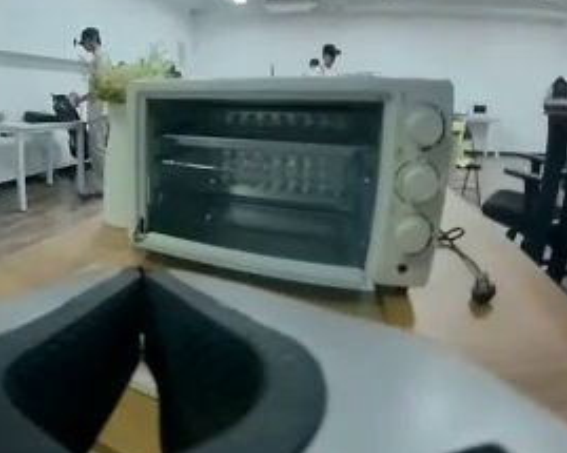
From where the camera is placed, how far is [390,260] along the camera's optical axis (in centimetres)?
42.1

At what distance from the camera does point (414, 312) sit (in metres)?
0.425

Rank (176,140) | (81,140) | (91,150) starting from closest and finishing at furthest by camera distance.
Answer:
(176,140) < (81,140) < (91,150)

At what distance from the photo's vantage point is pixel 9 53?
6.223 feet

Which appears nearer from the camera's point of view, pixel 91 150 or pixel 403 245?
pixel 403 245

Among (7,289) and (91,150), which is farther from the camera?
(91,150)

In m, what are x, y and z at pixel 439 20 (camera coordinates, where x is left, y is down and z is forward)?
(-2.952, -3.158, 4.867)

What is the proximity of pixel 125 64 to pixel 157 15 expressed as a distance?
4.866 meters

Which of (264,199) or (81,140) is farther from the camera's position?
(81,140)

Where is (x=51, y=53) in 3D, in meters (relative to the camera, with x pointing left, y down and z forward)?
(2.378, -1.733, 2.357)

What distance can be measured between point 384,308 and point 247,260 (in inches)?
7.15

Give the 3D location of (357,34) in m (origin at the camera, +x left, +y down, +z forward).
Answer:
(-1.489, -3.114, 5.057)

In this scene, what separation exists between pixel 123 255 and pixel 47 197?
282.1cm

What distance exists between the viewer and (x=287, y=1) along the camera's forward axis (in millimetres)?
4790

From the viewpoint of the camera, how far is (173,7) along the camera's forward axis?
4346 millimetres

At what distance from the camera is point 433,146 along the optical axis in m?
0.362

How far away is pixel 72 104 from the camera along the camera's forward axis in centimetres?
263.0

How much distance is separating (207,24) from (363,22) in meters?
2.873

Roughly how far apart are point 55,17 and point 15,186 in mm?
1989

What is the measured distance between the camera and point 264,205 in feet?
1.483

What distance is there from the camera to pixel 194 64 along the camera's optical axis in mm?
5358

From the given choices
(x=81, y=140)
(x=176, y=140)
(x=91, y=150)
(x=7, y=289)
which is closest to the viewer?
(x=7, y=289)

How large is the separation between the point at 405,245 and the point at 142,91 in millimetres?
388
